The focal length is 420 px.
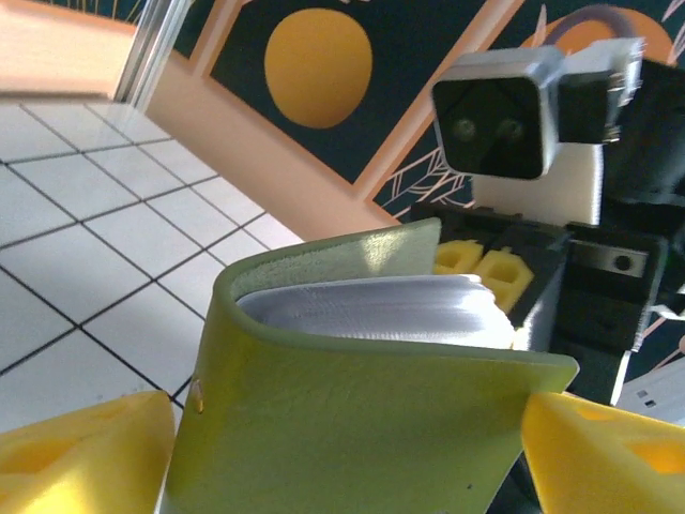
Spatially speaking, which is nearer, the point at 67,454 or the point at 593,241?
the point at 67,454

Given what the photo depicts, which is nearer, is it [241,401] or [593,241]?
[241,401]

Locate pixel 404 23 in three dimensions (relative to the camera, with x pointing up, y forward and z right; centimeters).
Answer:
(34.9, 62.1, 9.4)

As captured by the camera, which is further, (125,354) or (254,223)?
(254,223)

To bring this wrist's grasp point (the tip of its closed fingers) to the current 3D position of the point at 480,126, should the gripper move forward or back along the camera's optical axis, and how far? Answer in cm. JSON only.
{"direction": "forward", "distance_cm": 6.4}

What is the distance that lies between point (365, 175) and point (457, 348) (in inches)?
25.64

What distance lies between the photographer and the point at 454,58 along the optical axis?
0.62 meters

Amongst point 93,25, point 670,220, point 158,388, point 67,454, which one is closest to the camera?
point 67,454

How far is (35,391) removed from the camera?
11.73 inches

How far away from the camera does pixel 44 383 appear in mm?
305

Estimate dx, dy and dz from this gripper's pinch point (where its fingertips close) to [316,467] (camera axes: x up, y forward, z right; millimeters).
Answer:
(-5, -14, -6)

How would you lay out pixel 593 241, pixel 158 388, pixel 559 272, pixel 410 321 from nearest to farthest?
1. pixel 410 321
2. pixel 559 272
3. pixel 593 241
4. pixel 158 388

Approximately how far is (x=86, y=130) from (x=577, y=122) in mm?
624

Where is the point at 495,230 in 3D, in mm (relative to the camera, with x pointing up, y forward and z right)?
(12, 176, 64)

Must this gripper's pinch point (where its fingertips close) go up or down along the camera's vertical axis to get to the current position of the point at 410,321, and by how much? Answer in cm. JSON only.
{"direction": "up", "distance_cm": 2.2}

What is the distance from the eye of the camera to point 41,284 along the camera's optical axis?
0.36 m

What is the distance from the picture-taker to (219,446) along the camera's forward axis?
0.07m

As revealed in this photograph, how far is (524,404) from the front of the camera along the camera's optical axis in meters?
0.09

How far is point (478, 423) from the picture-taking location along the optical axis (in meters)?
0.09

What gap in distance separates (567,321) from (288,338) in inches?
5.76

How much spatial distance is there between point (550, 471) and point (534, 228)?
0.334 ft

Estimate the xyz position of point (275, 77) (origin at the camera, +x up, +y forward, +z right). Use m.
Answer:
(0.298, 0.692, -0.106)

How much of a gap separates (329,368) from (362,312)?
0.02 m

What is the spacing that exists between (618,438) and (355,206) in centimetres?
67.0

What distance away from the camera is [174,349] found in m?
0.40

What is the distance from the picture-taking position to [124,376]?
346 millimetres

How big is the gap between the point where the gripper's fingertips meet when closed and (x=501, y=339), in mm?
40
